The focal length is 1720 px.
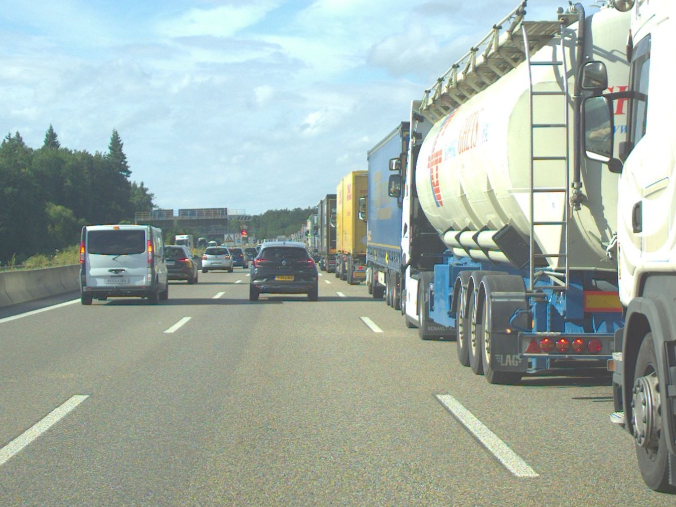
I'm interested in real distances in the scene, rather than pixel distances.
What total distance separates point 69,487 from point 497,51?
10.8 meters

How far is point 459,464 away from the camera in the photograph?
11.8 m

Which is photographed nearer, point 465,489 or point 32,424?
point 465,489

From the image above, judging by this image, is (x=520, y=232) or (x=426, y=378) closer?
(x=520, y=232)

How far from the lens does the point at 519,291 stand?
18.0 m

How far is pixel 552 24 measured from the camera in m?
16.2

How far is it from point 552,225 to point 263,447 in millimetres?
4443

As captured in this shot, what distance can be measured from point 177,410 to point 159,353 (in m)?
7.82

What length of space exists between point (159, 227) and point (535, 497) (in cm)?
3141

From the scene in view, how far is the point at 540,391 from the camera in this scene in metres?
17.2

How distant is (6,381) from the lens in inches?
735

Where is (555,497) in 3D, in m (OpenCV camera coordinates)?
(1.30, 1.45, 10.33)

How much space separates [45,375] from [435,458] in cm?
820

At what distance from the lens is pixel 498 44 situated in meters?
19.3

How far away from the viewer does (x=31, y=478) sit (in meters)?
11.1

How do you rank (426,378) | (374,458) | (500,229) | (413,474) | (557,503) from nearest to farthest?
1. (557,503)
2. (413,474)
3. (374,458)
4. (426,378)
5. (500,229)

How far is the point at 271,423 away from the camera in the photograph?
570 inches

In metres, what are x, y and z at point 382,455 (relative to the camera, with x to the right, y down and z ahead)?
(0.32, 1.44, 12.35)

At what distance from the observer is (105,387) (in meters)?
17.9

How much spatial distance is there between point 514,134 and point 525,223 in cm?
122

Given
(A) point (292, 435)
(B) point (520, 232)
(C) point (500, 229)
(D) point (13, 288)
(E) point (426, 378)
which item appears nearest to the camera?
(A) point (292, 435)

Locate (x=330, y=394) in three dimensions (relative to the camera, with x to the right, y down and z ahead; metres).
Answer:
(-0.08, 1.41, 17.26)

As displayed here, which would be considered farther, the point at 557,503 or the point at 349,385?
the point at 349,385
